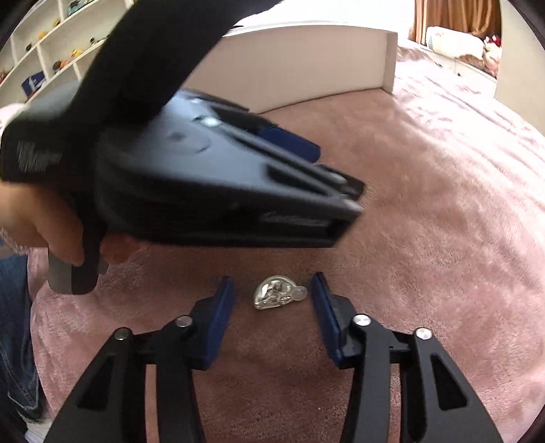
Q1. Estimate the distance between the camera and the rounded silver earring at 278,293. [cm]
A1. 11.3

Q2. How much distance lies between the rounded silver earring at 278,293 and the spot at pixel 326,130, point to point in cm?
A2. 15.3

Q3. depth check: the spot at pixel 326,130 beyond the spot at pixel 262,406? Write 1 for yes and 0 for no.
A3. 1

Q4. How far does the spot at pixel 400,104 lie from the point of view of this shot in cm?
A4. 22.2

